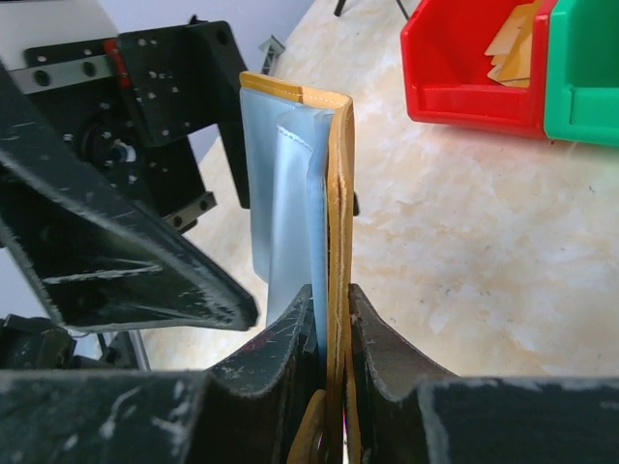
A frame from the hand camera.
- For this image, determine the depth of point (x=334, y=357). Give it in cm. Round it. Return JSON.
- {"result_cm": 10}
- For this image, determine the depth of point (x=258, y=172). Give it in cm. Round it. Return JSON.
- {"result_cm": 19}
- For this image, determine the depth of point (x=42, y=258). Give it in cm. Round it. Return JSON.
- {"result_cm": 16}
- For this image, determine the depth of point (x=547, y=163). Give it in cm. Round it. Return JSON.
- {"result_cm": 26}
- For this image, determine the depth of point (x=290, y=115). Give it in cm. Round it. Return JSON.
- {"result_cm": 15}
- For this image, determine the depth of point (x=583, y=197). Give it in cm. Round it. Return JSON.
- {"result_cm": 23}
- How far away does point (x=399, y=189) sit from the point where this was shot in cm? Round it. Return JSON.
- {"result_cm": 35}
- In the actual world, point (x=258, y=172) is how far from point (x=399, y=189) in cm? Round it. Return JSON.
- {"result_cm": 19}
